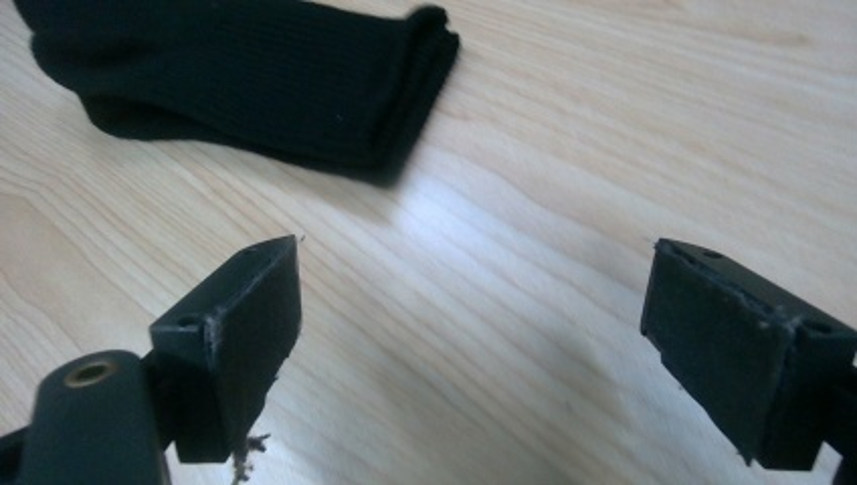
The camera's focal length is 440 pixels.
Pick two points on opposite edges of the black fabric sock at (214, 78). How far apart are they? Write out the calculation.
Physical size ~ 16.1 cm
Edges: (44, 72), (440, 88)
Size in the image = sqrt((440 - 44)**2 + (88 - 72)**2) = 396 px
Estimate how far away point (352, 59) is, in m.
0.16
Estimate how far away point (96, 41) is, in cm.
18.1
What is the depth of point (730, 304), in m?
0.07
